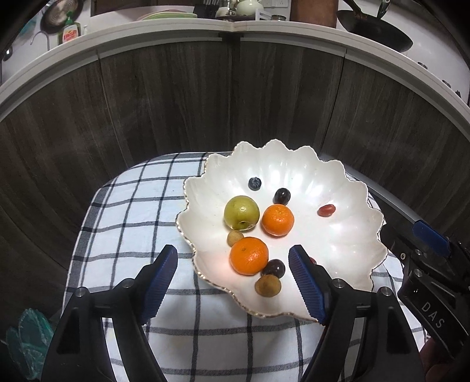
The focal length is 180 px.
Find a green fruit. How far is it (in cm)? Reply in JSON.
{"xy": [242, 211], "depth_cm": 23.0}
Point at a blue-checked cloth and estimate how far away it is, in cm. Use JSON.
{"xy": [201, 337], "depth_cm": 16.2}
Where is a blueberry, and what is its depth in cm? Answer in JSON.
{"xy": [255, 182], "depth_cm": 30.6}
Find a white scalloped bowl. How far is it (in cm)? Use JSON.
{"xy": [343, 241], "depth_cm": 23.4}
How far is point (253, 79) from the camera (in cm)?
51.3
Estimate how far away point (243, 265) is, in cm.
19.3
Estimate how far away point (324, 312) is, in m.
0.060
